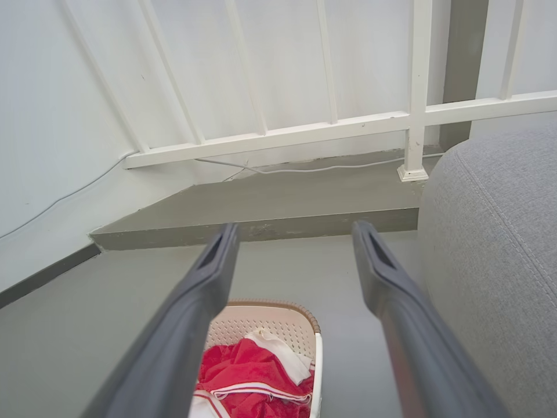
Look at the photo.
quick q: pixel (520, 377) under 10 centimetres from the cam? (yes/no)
No.
